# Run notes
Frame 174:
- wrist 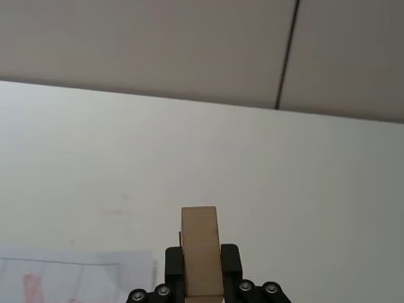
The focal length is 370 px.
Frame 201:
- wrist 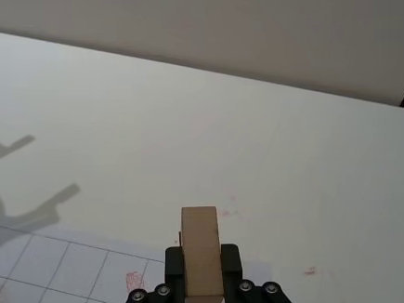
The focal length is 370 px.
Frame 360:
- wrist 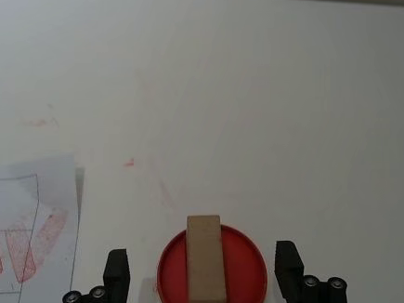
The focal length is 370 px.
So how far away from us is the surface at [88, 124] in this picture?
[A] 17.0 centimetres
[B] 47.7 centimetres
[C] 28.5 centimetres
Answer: C
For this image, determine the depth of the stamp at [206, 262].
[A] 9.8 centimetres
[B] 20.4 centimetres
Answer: B
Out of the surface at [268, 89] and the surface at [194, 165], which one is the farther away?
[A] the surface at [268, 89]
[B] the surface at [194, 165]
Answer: A
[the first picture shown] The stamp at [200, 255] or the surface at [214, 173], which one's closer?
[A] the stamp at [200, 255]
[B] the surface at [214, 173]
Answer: A
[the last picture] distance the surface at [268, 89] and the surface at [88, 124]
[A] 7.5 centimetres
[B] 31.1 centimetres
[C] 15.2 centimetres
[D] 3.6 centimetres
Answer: C
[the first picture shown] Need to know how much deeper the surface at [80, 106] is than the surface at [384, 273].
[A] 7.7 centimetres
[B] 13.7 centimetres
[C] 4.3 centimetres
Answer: B
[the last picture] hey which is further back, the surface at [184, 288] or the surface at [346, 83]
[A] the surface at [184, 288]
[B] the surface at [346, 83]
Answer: B
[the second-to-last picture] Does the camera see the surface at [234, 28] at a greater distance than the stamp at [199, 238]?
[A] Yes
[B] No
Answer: A
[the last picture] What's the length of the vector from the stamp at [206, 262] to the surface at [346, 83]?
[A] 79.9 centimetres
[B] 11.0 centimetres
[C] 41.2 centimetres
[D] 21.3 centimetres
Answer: D
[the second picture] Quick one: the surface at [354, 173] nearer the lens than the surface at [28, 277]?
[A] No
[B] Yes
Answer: A
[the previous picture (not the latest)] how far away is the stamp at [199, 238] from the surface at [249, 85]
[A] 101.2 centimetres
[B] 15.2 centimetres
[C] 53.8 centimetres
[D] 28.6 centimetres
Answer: D
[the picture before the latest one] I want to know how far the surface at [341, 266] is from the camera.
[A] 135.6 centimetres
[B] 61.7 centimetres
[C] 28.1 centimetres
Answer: C
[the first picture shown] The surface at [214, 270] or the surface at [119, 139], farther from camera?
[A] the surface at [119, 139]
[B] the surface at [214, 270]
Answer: A
